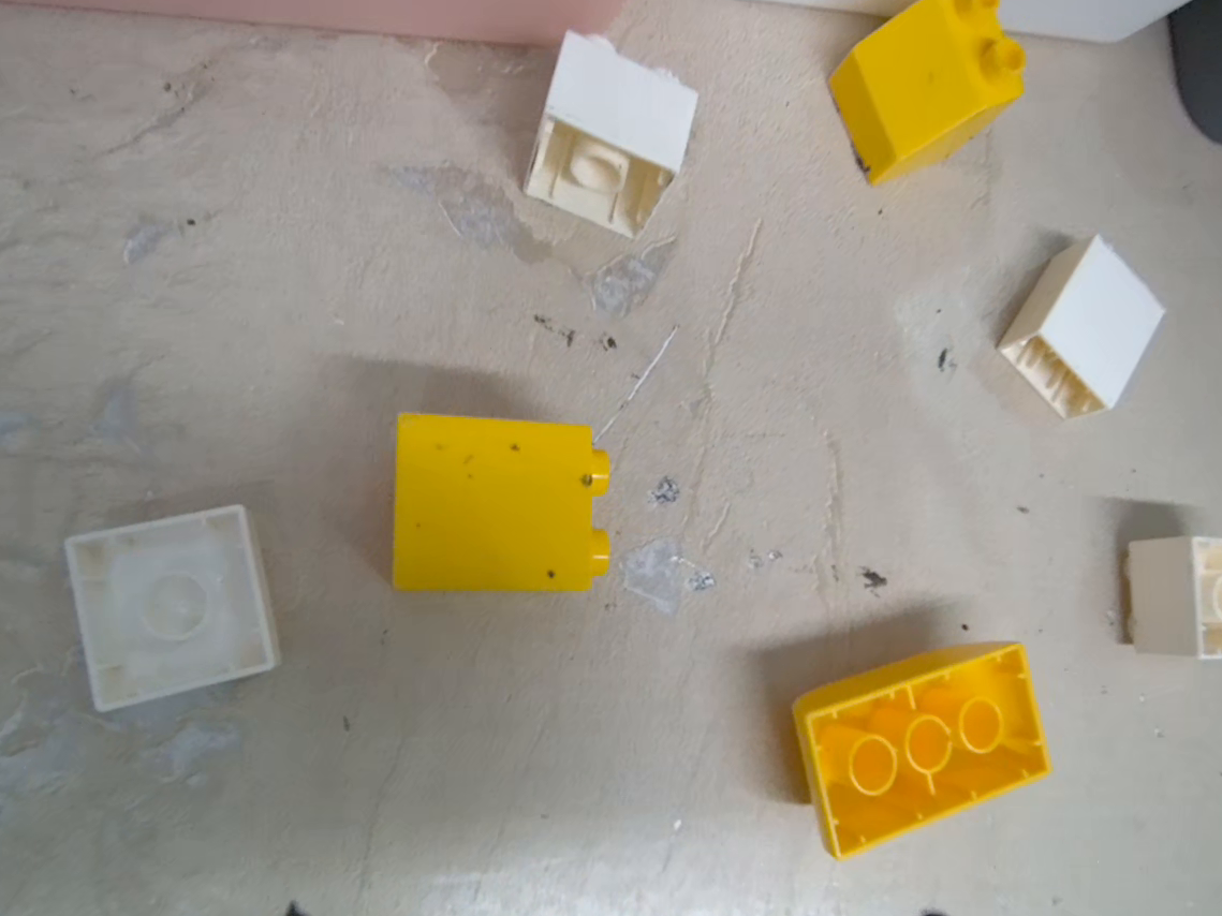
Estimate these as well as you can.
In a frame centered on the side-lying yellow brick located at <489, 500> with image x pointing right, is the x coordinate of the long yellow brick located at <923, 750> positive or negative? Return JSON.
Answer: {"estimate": "positive"}
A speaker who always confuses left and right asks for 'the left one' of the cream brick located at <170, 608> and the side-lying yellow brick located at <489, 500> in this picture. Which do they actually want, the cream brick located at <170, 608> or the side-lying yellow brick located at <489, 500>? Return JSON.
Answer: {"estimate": "the side-lying yellow brick"}
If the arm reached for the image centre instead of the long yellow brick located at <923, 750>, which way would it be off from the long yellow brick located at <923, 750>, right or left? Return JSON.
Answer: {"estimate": "left"}
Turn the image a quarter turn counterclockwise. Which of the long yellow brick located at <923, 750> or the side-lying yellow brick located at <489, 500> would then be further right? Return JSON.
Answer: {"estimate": "the long yellow brick"}
